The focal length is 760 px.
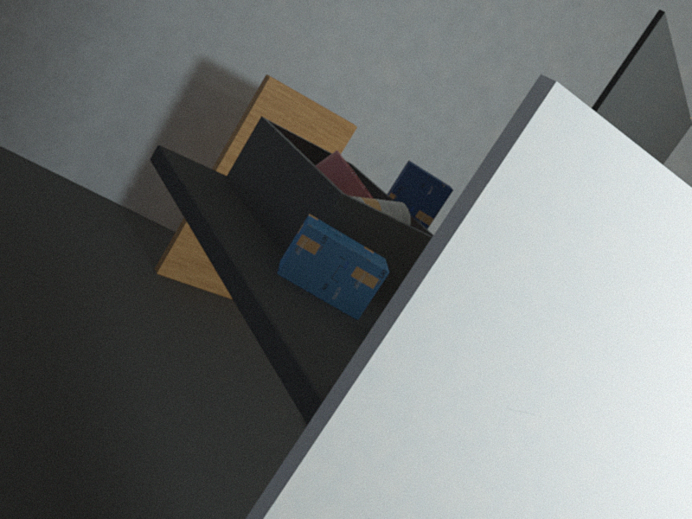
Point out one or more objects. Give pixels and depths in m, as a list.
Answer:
- box [333, 267]: 0.945 m

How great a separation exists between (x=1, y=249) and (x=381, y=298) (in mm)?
1869

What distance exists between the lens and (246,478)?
2.150 meters

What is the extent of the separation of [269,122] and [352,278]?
14.51 inches

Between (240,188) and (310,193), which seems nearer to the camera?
(310,193)

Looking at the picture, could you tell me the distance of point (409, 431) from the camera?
0.713m

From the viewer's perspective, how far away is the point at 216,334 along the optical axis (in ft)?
9.524

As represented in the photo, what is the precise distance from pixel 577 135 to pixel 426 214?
2.035 feet

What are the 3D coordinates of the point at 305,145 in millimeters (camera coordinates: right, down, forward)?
(-67, -189, 1262)

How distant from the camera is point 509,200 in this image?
2.051ft

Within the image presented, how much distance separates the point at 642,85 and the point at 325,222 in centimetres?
44.7

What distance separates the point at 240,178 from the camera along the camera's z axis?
119.8 centimetres

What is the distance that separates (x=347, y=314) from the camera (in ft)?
3.159

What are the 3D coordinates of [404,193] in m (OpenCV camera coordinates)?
(0.095, -0.107, 1.232)

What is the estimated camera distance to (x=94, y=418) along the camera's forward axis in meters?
2.001

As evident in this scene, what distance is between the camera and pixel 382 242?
1052 millimetres

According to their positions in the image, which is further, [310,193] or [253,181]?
[253,181]

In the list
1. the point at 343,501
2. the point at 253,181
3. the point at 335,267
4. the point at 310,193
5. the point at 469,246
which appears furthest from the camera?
the point at 253,181
